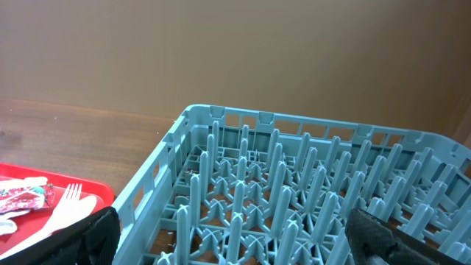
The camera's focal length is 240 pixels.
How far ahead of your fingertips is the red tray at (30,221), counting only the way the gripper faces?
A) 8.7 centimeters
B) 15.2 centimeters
B
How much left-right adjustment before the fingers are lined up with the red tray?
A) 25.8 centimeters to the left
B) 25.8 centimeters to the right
A
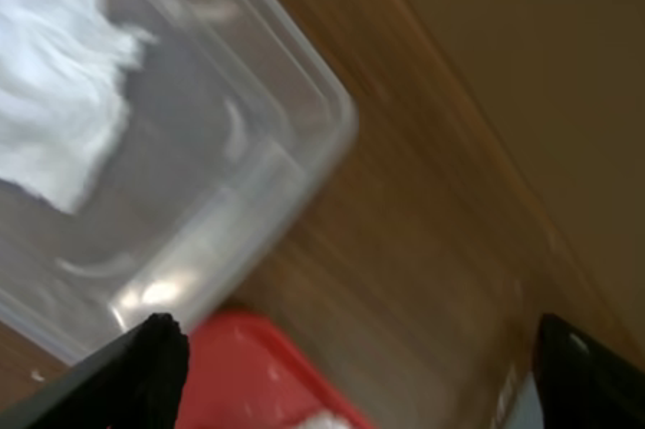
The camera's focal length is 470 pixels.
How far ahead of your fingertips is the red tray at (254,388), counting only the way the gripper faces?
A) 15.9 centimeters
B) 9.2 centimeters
A
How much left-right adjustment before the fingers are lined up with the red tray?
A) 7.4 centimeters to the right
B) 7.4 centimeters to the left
B
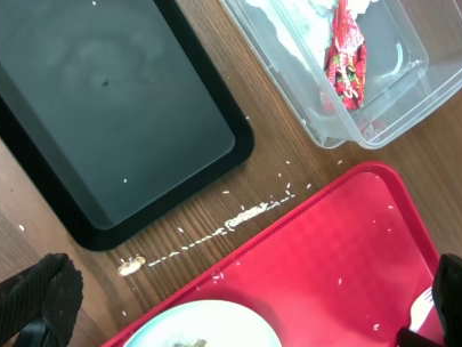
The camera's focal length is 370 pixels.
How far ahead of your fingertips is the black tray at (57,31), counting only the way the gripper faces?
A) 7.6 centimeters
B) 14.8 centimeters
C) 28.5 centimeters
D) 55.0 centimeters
C
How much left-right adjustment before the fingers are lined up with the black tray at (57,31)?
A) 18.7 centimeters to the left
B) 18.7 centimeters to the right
A
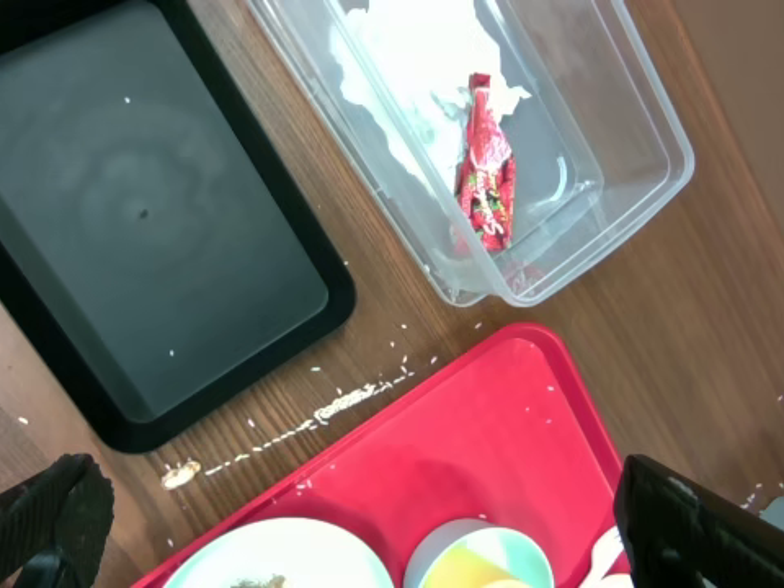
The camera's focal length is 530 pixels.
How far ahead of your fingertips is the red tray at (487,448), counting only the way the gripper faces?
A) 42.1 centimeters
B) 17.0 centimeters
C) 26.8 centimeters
C
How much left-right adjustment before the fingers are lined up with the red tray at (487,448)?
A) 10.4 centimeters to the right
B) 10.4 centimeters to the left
A
